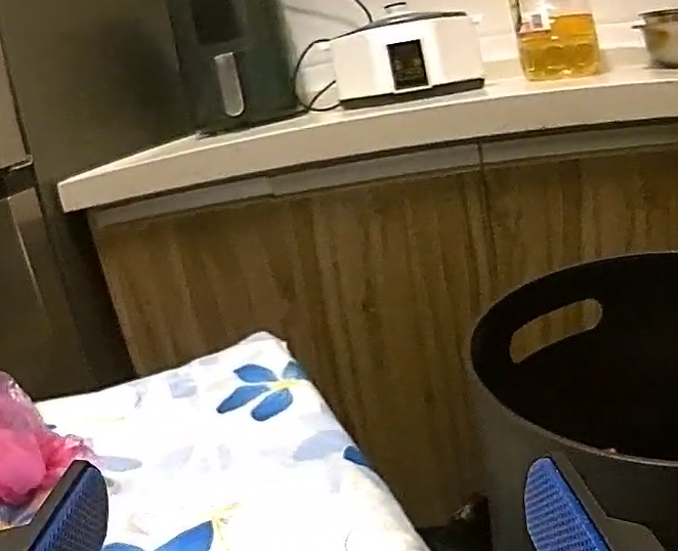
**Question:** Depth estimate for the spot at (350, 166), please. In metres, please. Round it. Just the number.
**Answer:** 0.84

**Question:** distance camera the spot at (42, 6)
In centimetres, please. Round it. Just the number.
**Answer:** 89

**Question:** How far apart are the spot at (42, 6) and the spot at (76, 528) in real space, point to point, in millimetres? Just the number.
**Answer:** 1039

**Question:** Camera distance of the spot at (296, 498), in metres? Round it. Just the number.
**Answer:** 0.34

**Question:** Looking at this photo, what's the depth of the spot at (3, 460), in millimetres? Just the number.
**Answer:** 321

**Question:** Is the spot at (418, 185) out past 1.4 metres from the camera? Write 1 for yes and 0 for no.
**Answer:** 0

